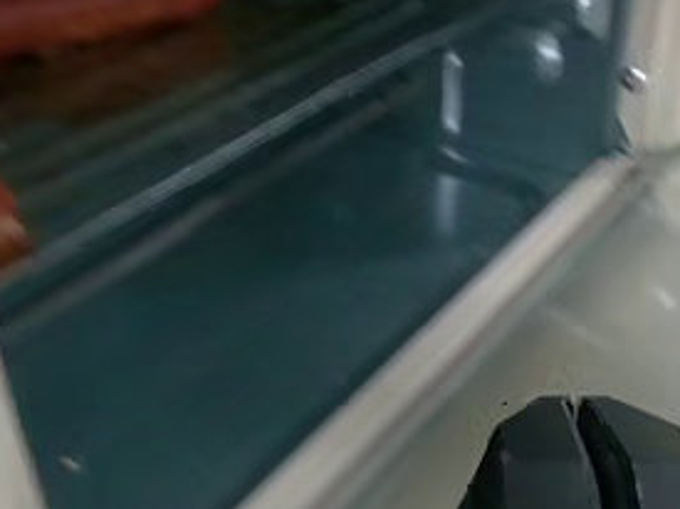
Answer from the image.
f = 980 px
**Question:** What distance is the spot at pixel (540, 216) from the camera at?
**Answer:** 31.9 cm

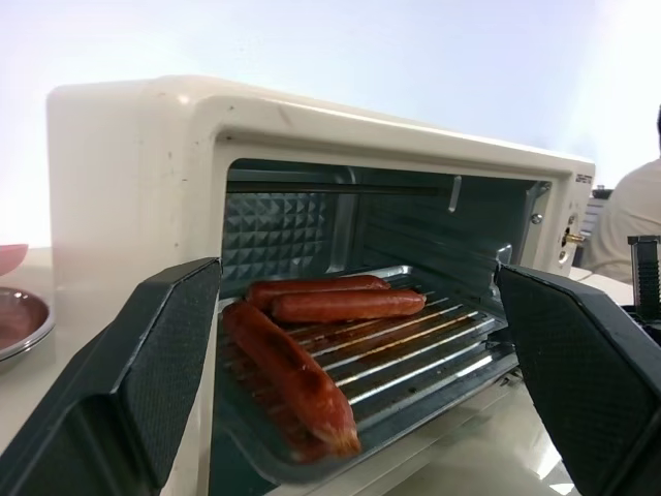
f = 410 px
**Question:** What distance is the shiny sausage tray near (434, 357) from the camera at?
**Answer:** 29.6 cm

